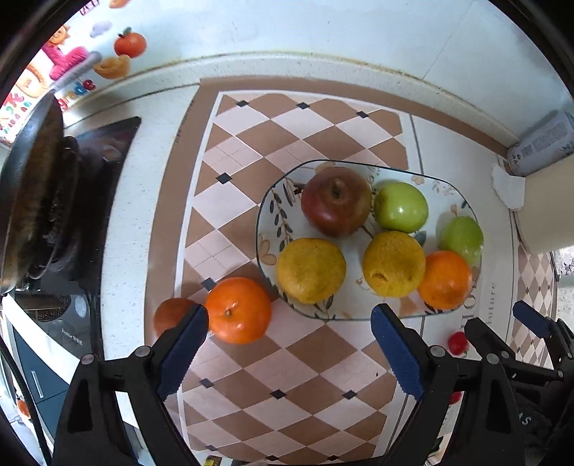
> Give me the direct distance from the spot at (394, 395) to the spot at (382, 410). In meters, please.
That's roughly 0.026 m.
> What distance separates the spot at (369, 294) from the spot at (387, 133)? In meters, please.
Roughly 0.214 m in a straight line.
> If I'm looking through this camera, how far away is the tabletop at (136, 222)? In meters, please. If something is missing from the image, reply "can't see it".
0.231 m or so.
